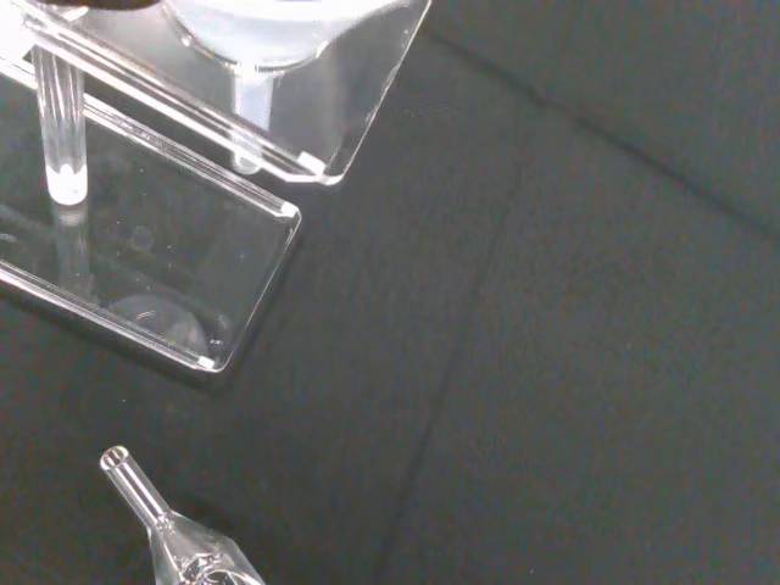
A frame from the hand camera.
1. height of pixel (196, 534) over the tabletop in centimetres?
1.8 cm
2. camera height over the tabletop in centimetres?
35.1 cm
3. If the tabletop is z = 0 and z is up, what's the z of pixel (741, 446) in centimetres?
0.0 cm
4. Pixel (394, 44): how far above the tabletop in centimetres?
18.5 cm
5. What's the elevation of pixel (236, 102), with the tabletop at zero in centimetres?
18.4 cm
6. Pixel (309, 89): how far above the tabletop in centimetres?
18.4 cm
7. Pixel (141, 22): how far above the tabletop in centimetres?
18.6 cm
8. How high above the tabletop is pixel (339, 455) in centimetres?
0.0 cm
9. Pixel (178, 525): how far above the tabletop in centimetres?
1.6 cm
